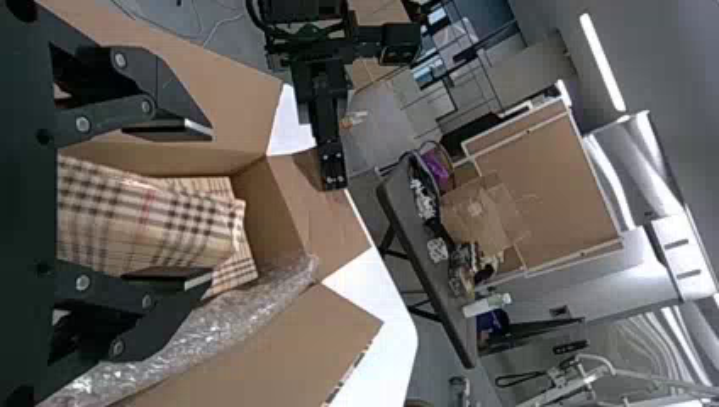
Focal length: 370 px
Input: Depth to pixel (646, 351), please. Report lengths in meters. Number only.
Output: 4.22
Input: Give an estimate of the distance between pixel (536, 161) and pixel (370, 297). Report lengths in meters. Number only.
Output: 2.90
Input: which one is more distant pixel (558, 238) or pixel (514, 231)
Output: pixel (558, 238)
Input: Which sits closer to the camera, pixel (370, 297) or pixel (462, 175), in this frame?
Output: pixel (370, 297)
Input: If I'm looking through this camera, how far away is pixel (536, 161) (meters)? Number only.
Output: 3.14
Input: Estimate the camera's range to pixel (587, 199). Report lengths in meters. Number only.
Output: 3.13
